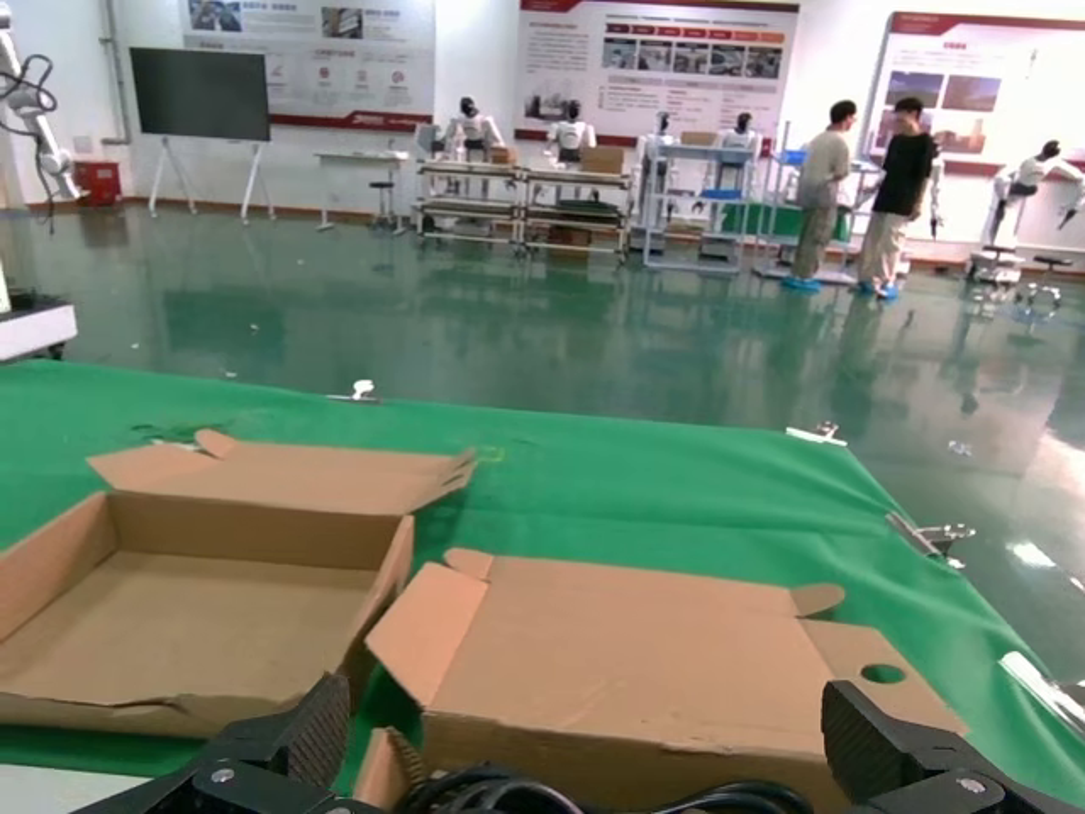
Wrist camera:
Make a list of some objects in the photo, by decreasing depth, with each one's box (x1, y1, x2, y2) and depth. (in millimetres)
- black stool: [370, 181, 398, 229]; 6664 mm
- white desk: [315, 149, 410, 231]; 6437 mm
- red box: [73, 161, 122, 207]; 6249 mm
- wall poster board: [517, 0, 798, 144]; 6242 mm
- wall poster board: [180, 0, 436, 132]; 6199 mm
- white humanoid robot: [444, 97, 505, 198]; 6171 mm
- white humanoid robot: [632, 112, 678, 248]; 6044 mm
- white humanoid robot: [968, 141, 1085, 285]; 6036 mm
- white humanoid robot: [546, 100, 597, 170]; 5979 mm
- black display screen: [131, 47, 270, 141]; 5957 mm
- wall poster board: [866, 12, 1085, 166]; 5873 mm
- white humanoid robot: [0, 3, 81, 361]; 2771 mm
- metal binder clip: [327, 380, 380, 404]; 917 mm
- metal binder clip: [887, 512, 976, 570]; 622 mm
- open cardboard box: [0, 431, 475, 736]; 493 mm
- open cardboard box: [356, 549, 961, 812]; 373 mm

